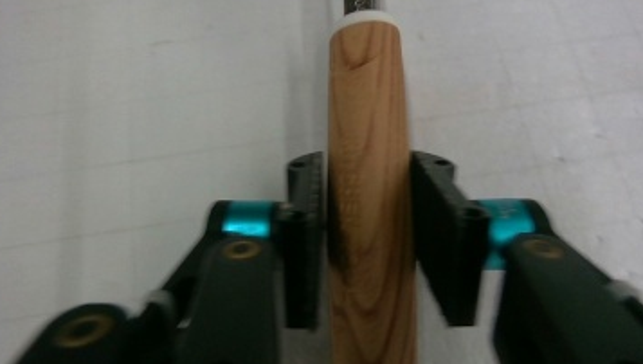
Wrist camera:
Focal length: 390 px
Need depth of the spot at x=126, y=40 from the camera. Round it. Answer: 13 cm
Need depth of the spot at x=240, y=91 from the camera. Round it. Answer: 12 cm
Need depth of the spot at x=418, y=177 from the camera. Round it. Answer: 8 cm
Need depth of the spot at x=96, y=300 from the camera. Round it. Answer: 11 cm
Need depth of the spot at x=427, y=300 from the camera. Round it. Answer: 10 cm
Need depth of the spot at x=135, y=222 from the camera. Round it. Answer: 11 cm
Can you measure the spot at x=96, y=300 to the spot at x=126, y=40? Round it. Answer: 8 cm
